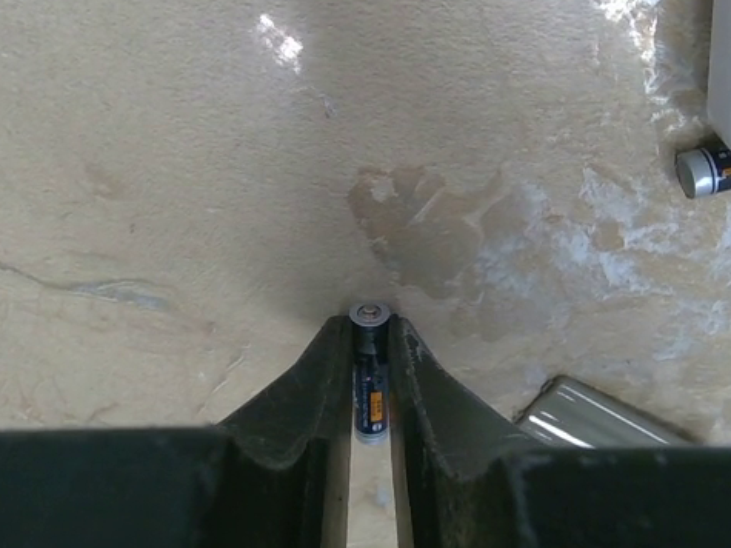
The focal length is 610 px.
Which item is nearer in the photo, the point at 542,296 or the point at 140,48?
the point at 140,48

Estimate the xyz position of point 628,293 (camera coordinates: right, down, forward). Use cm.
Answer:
(6.3, 0.5, 14.3)

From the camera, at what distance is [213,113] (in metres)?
0.124

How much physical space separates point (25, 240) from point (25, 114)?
0.108 ft

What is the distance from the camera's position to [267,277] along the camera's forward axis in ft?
0.481

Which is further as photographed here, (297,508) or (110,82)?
(110,82)

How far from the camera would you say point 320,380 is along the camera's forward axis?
101 millimetres

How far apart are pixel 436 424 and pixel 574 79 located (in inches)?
2.92

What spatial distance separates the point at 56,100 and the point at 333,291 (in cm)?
7.3

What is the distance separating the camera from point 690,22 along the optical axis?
10.8cm

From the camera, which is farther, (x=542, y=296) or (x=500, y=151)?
(x=542, y=296)

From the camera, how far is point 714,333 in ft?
0.488

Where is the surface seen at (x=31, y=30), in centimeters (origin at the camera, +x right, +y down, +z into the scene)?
(-6.5, -4.7, 11.6)

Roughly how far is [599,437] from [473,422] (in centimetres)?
10.4

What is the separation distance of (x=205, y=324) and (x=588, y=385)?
0.335ft

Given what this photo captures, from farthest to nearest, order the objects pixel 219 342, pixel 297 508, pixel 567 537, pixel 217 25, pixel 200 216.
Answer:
1. pixel 219 342
2. pixel 200 216
3. pixel 217 25
4. pixel 297 508
5. pixel 567 537

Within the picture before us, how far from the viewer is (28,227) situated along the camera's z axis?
0.467 ft

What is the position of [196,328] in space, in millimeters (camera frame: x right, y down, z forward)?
(-44, 14, 157)

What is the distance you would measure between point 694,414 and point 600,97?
0.098 m

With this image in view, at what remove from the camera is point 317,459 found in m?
0.074

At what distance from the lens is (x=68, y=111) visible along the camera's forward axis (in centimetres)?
12.5

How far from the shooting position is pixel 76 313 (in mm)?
156

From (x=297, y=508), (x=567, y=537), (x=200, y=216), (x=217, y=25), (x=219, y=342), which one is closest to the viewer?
(x=567, y=537)
